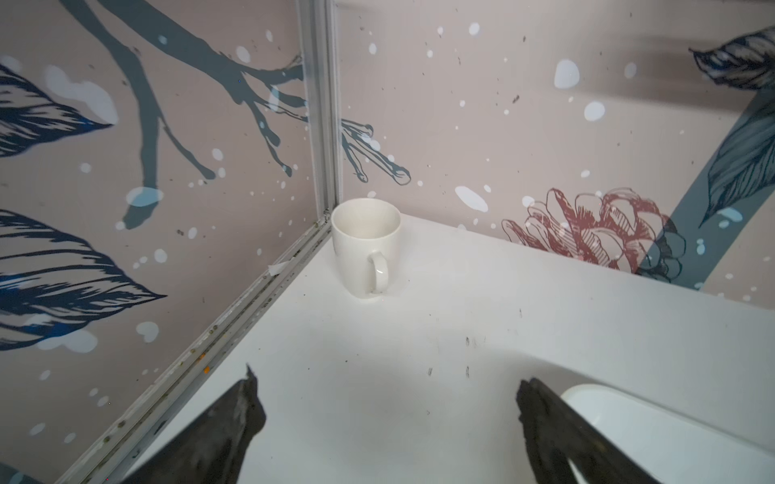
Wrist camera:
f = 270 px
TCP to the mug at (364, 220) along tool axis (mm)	256
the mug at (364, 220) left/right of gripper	left
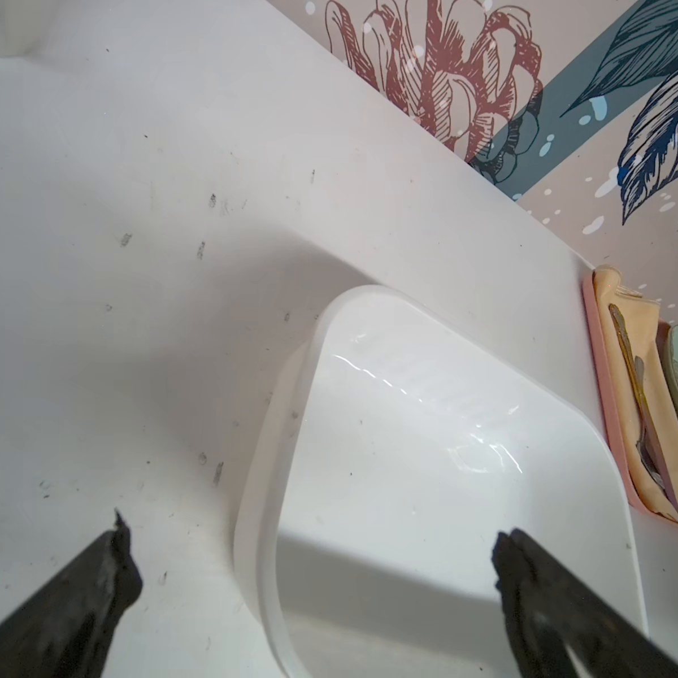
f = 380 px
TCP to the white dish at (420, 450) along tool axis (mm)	132
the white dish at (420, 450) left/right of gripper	right
